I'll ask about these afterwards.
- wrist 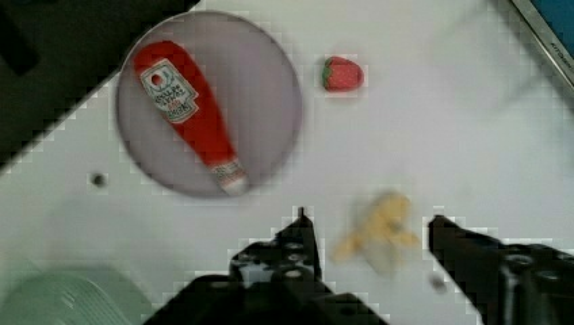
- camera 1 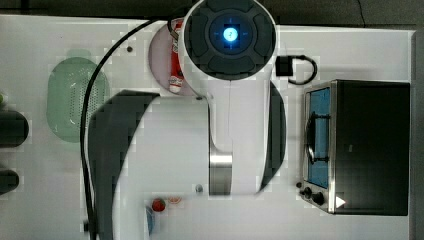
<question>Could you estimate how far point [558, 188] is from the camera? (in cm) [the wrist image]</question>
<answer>58.5 cm</answer>
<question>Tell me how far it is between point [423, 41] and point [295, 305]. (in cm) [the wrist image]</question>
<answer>54.2 cm</answer>
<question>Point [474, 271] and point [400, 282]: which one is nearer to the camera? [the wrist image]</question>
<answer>point [474, 271]</answer>
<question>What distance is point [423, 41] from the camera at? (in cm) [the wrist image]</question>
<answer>56.9 cm</answer>
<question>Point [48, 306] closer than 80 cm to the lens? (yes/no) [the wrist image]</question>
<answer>yes</answer>
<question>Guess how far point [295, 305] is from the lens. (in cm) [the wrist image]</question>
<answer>9.3 cm</answer>
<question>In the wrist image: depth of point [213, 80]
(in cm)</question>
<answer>53.9 cm</answer>
